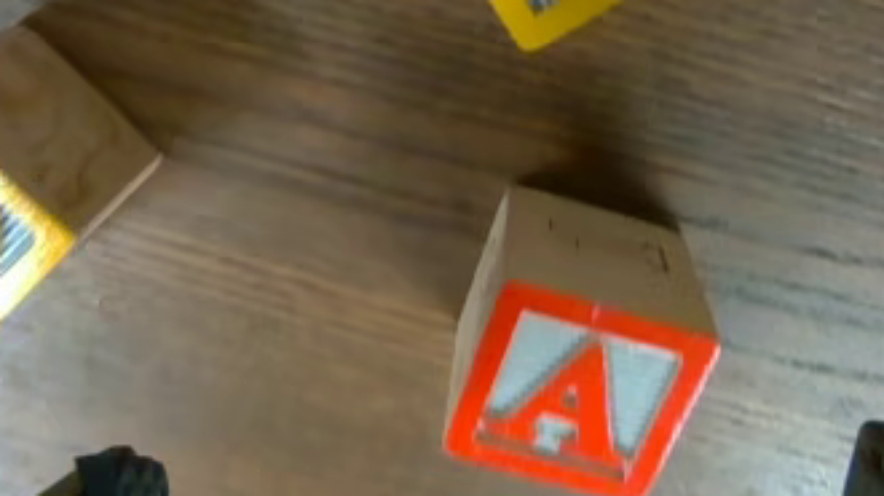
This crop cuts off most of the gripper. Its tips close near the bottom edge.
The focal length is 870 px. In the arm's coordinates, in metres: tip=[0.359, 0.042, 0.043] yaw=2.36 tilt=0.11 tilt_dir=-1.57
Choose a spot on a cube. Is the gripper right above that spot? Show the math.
Cube: pixel (585, 328)
Spot straight below the gripper: (480, 375)
Error right in the image: about 0.013 m
Error up in the image: about 0.008 m
Image right, in the arm's axes = (cos(yaw), sin(yaw)) = (cos(2.36), sin(2.36)) = (-0.710, 0.704)
Image up, in the arm's axes = (-sin(yaw), cos(yaw)) = (-0.704, -0.710)
Move = error right * image right + error up * image up = 0.013 * (-0.710, 0.704) + 0.008 * (-0.704, -0.710) = (-0.015, 0.003) m
New position = tip + move = (0.359, 0.042) + (-0.015, 0.003) = (0.344, 0.045) m
Distance to move = sqrt((-0.015)^2 + 0.003^2) = 0.015 m
Lined up (within 0.02 m)? 0.015 < 0.02, so yes
